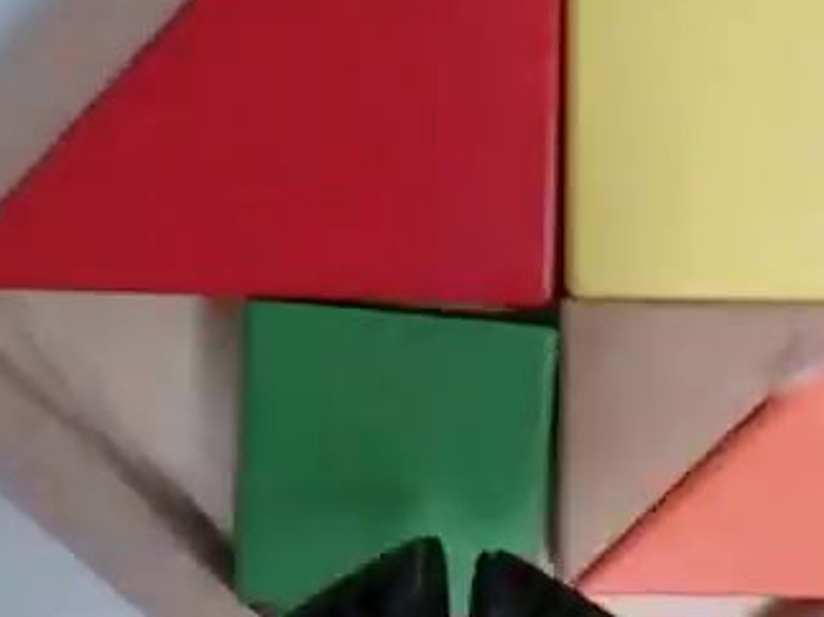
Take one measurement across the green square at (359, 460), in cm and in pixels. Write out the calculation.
Physical size ≈ 3.7 cm
Edges: (241, 456), (552, 469)
Size in the image = sqrt((552 - 241)^2 + (469 - 456)^2) = 311 px
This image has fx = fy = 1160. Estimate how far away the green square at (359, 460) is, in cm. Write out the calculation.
Depth = focal length * physical size / size in the image = 1160 * 3.7 / 311 = 13.8 cm
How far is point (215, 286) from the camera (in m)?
0.13
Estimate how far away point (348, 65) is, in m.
0.13
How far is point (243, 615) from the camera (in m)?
0.14
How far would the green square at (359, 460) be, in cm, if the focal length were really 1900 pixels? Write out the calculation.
Depth = focal length * physical size / size in the image = 1900 * 3.7 / 311 = 22.6 cm
